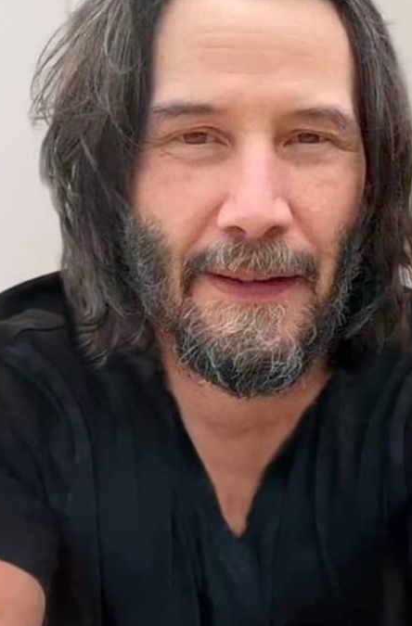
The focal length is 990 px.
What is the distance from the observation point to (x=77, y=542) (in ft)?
2.52

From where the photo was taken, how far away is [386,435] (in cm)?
78

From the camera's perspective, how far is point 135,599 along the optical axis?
79cm

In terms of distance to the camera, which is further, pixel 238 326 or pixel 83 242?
pixel 83 242

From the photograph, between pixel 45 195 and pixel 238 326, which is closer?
pixel 238 326

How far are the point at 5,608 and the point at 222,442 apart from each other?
0.23 metres

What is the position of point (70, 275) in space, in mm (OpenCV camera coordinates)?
(-127, -35, 927)

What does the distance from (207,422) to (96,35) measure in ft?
1.13

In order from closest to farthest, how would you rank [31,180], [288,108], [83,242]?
[288,108], [83,242], [31,180]

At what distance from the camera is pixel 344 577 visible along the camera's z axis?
30.8 inches

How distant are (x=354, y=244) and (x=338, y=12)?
0.19 metres

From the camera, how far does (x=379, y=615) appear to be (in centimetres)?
80

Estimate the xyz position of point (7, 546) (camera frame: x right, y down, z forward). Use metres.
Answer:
(-0.13, 0.16, 0.67)

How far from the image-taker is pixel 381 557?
30.7 inches

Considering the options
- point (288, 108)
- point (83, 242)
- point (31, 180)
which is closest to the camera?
point (288, 108)

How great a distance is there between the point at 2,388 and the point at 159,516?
157 mm

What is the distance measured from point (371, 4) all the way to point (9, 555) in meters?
0.54

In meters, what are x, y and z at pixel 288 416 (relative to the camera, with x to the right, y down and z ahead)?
(0.07, 0.09, 0.82)

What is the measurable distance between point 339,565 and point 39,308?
365 mm

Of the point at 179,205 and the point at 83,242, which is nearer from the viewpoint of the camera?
the point at 179,205

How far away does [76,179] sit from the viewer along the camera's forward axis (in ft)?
2.91

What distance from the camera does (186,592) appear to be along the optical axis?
0.78 metres

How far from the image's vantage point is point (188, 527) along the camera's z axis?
78 centimetres
